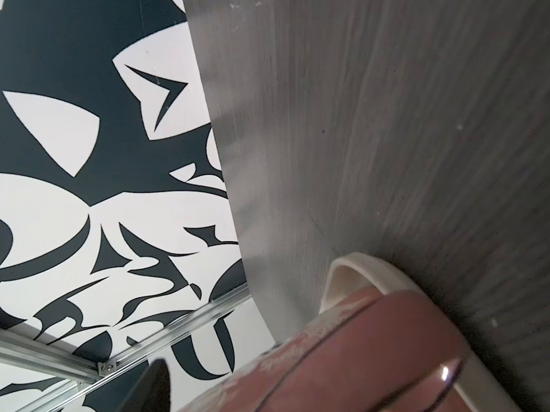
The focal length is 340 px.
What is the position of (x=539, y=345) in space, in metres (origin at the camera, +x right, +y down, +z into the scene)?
(0.065, 0.032, 0.092)

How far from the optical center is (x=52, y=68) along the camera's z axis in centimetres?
27.6

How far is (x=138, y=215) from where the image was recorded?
47.3 centimetres

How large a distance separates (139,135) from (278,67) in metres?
0.27

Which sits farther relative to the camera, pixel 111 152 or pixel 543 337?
pixel 111 152

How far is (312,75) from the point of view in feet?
0.43

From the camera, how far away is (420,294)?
0.12m

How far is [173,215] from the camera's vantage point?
51.4 centimetres

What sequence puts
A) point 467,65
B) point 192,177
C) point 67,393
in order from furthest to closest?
point 67,393 → point 192,177 → point 467,65

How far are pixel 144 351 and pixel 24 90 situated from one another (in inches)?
26.60

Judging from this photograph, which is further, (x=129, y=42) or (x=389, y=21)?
(x=129, y=42)

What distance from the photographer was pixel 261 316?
84.2 cm

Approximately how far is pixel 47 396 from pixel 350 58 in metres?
0.95

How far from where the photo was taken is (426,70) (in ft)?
0.27

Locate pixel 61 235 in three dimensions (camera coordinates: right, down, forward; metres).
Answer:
(-0.285, 0.036, 0.426)

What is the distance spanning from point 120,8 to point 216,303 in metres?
0.69

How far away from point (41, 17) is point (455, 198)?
0.31 metres

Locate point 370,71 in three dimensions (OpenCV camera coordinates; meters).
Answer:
(0.027, -0.037, 0.101)

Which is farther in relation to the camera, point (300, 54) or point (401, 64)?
point (300, 54)

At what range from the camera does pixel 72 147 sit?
341mm

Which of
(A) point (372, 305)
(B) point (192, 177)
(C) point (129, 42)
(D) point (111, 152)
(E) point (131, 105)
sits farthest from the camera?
(B) point (192, 177)

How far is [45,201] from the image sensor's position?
37.6cm

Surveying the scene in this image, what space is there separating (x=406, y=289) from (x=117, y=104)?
322 millimetres
